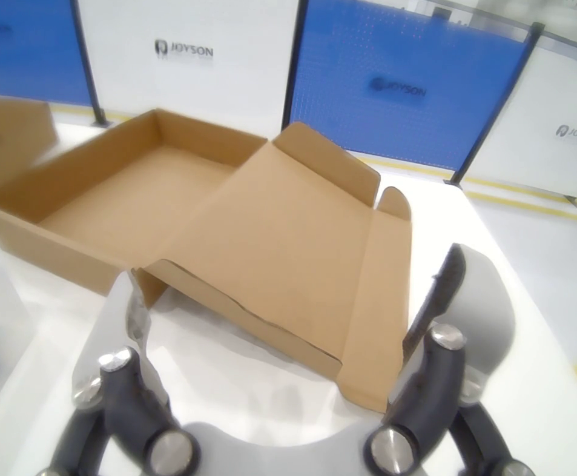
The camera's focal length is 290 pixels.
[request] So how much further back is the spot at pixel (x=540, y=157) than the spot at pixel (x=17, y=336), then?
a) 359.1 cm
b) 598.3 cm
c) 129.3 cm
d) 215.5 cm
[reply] d) 215.5 cm
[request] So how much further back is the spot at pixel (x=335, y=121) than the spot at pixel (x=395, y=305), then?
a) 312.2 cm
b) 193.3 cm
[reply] b) 193.3 cm
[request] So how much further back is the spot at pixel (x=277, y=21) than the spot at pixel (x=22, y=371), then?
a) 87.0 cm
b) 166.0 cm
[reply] b) 166.0 cm
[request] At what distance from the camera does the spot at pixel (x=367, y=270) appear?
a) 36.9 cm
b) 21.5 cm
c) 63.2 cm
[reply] a) 36.9 cm
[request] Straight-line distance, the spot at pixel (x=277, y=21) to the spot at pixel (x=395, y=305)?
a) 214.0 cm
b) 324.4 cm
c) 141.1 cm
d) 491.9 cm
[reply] a) 214.0 cm
